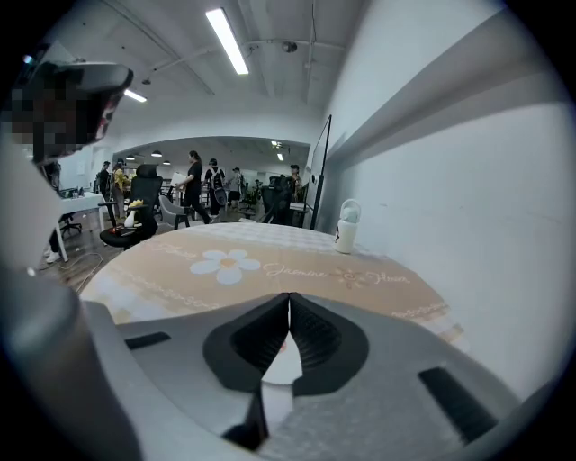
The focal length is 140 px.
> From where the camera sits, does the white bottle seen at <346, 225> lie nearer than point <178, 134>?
yes
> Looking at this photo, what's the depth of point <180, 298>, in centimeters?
about 19.3 centimeters
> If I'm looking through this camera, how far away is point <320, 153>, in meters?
about 1.255 meters
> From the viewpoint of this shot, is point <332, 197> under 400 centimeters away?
yes
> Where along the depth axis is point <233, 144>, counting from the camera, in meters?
about 4.166 meters
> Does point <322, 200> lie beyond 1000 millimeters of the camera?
yes
